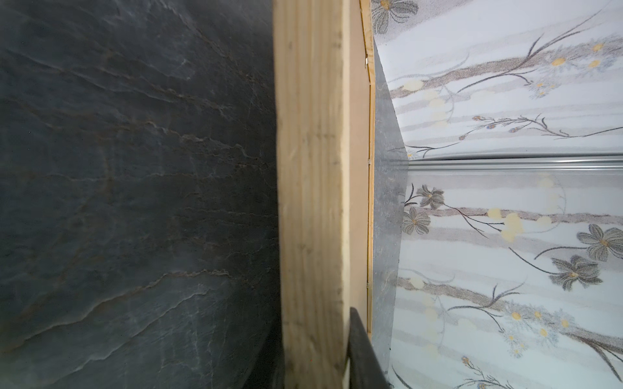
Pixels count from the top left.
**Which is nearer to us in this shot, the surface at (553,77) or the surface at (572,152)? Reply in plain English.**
Of the surface at (553,77) and the surface at (572,152), the one in front from the camera's view is the surface at (553,77).

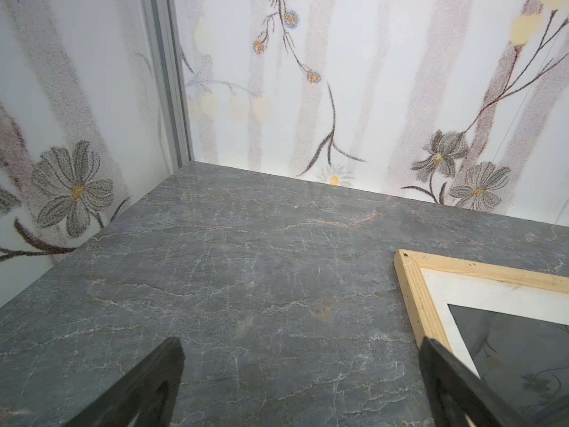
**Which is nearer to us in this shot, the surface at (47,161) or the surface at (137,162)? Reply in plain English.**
Of the surface at (47,161) and the surface at (137,162), the one in front from the camera's view is the surface at (47,161).

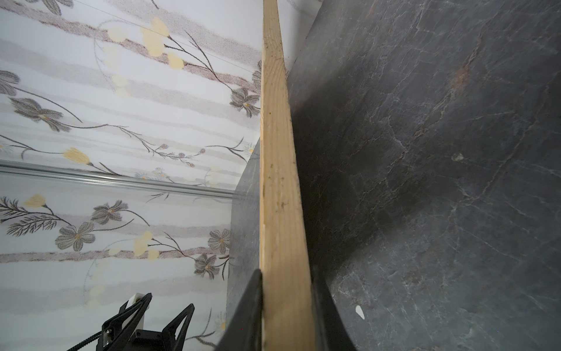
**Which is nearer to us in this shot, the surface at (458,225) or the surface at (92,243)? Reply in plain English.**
Of the surface at (458,225) and the surface at (92,243), the one in front from the camera's view is the surface at (458,225).

